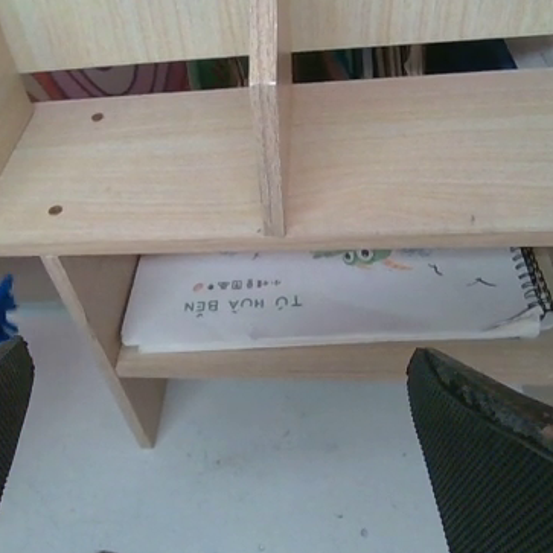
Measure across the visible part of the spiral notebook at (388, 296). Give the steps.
Real span ≈ 29.1 cm
Opposite edges: (129, 305), (549, 292)
Apparent span = √((549 − 129)² + (305 − 292)²) = 420 px
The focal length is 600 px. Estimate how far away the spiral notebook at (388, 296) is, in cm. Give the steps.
Distance = focal length × real span / apparent span = 600 × 29.1 / 420 = 41.6 cm
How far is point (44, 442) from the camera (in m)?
0.536
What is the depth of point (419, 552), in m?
0.433
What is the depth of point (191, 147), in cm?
37.5
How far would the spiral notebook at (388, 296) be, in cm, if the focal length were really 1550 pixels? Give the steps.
Distance = focal length × real span / apparent span = 1550 × 29.1 / 420 = 107.4 cm
